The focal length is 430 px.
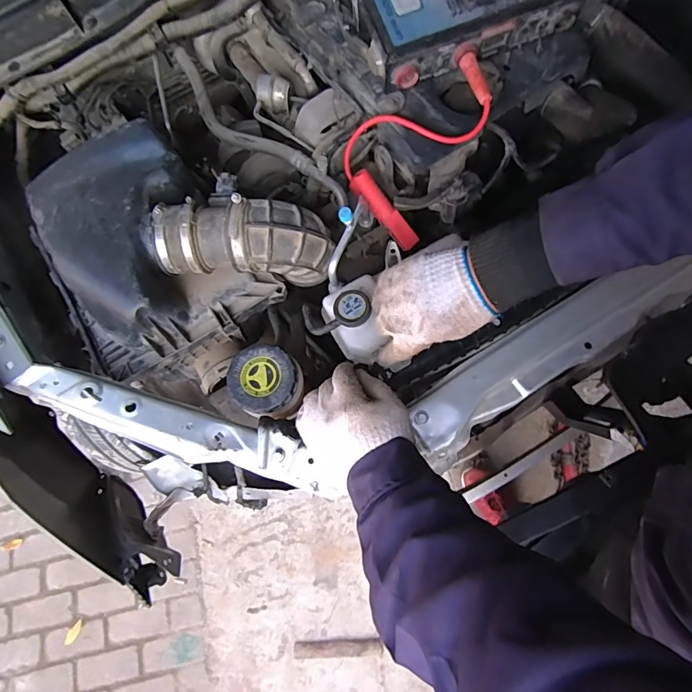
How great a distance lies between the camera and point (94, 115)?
81.4 centimetres

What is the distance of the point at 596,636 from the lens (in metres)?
0.226

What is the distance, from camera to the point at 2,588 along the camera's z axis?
4.654 ft

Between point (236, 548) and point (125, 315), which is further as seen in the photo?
point (236, 548)

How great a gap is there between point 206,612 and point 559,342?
1432 millimetres

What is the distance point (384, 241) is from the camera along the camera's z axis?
71.3 cm

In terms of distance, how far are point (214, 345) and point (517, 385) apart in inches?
17.05

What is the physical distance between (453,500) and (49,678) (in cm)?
166.9

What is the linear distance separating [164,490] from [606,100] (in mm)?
918

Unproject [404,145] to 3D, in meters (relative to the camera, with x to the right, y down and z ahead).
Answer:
(0.083, -0.284, 0.611)

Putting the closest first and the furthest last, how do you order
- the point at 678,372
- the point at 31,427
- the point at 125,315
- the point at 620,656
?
the point at 620,656
the point at 125,315
the point at 678,372
the point at 31,427

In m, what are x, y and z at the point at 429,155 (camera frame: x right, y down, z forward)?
(0.118, -0.269, 0.610)

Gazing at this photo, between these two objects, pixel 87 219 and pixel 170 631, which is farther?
pixel 170 631

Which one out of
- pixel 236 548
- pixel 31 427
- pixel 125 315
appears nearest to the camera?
pixel 125 315

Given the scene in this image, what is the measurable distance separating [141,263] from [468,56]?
51.4 centimetres

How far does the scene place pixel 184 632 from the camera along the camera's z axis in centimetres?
138.9

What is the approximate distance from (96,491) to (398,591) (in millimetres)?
672

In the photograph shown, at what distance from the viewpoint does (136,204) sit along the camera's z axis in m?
0.551

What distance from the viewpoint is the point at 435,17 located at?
0.562 metres

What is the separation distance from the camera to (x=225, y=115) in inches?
34.86

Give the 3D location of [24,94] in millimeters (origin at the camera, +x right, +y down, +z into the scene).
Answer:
(-493, -386, 664)

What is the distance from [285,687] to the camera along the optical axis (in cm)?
130.1
